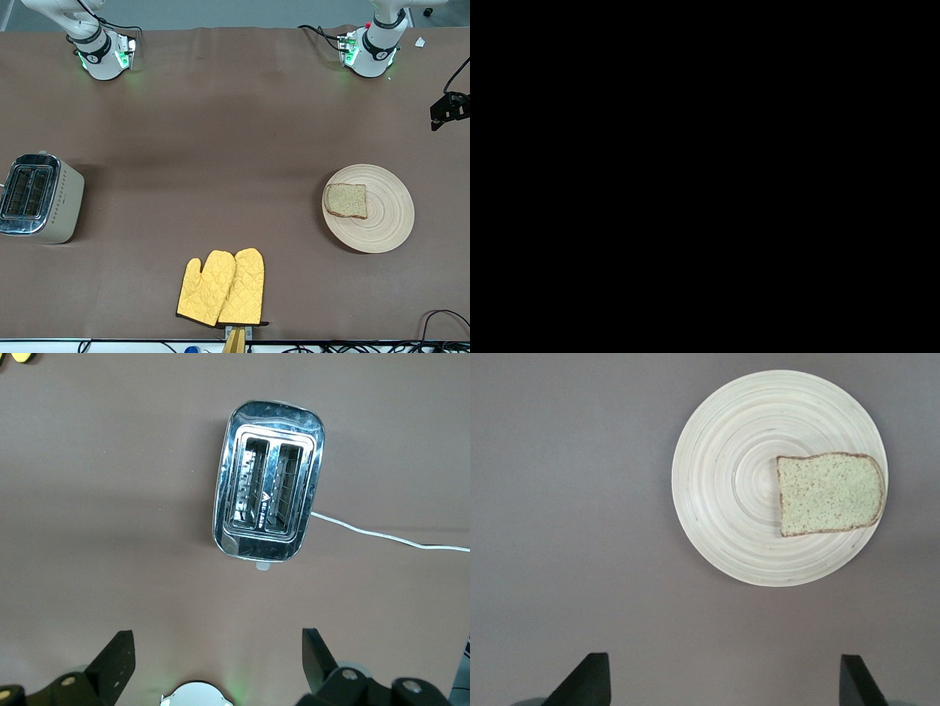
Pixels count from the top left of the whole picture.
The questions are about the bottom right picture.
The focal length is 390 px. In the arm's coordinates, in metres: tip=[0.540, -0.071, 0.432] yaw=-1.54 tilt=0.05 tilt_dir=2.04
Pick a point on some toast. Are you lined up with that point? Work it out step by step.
Toast: at (832, 494)
Where the gripper would land: (756, 540)
Error right in the picture ~ 0.108 m
Error up in the picture ~ 0.067 m
Picture right, in the arm's axes = (cos(yaw), sin(yaw)) = (cos(-1.54), sin(-1.54)) = (0.031, -1.000)
Picture up, in the arm's axes = (-sin(yaw), cos(yaw)) = (1.000, 0.031)
Move = error right * picture right + error up * picture up = 0.108 * (0.031, -1.000) + 0.067 * (1.000, 0.031) = (0.070, -0.106) m
Goal = tip + move = (0.540, -0.071) + (0.070, -0.106) = (0.610, -0.177) m
Distance to move = sqrt(0.070**2 + (-0.106)**2) = 0.127 m
Lined up (within 0.02 m)? 0.127 >= 0.02, so no
